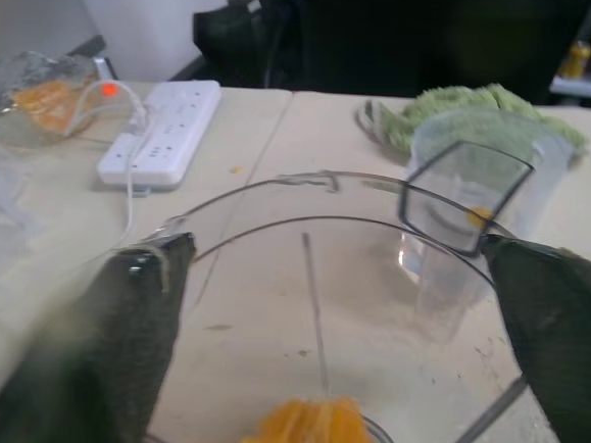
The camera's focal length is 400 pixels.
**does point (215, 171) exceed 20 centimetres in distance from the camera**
yes

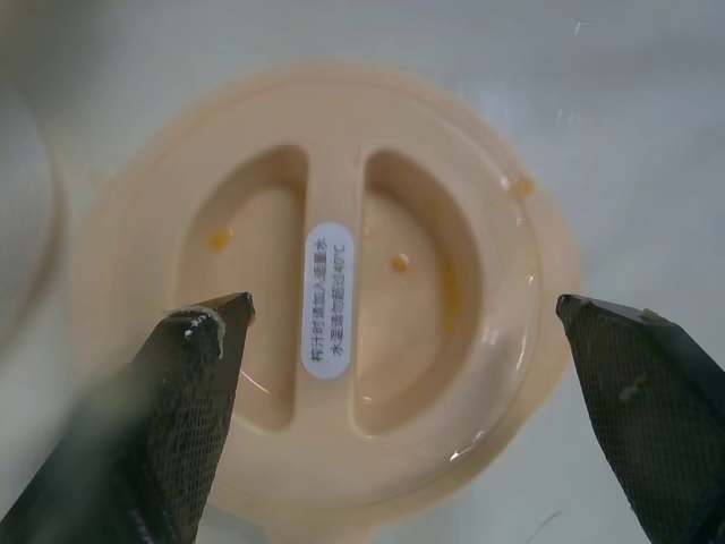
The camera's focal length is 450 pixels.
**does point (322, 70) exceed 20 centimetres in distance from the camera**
no

